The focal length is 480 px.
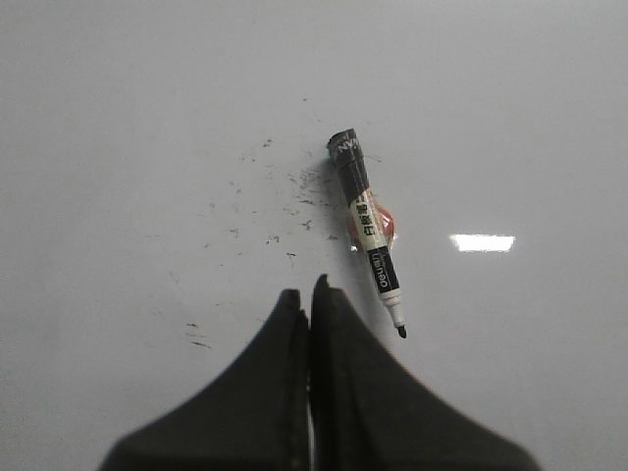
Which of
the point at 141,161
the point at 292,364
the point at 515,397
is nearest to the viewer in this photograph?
the point at 292,364

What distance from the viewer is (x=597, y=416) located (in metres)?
0.315

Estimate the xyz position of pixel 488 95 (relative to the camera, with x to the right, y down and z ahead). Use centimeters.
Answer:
(12.3, -8.4, 34.3)

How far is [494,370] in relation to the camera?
320mm

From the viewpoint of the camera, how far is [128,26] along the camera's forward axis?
1.171 feet

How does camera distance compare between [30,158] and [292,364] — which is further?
[30,158]

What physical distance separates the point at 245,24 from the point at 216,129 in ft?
0.266

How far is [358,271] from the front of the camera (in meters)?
0.330

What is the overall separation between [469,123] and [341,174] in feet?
0.337

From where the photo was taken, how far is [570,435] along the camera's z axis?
0.314 meters

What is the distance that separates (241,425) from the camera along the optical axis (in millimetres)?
63

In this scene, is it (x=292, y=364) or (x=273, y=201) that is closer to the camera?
(x=292, y=364)

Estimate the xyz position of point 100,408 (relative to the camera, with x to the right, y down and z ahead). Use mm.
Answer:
(-142, 129, 321)

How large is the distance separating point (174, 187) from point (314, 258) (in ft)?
0.364

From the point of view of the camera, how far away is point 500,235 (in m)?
0.331

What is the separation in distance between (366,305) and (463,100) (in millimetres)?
160

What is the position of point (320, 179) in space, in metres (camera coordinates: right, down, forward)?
(0.004, -0.025, 0.339)

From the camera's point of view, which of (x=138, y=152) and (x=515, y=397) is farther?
(x=138, y=152)

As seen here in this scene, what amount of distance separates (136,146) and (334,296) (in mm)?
274

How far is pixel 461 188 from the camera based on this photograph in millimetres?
336

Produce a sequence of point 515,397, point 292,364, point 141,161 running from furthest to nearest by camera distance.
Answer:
1. point 141,161
2. point 515,397
3. point 292,364

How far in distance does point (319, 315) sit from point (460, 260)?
0.774 ft

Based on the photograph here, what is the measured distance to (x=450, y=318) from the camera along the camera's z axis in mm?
325
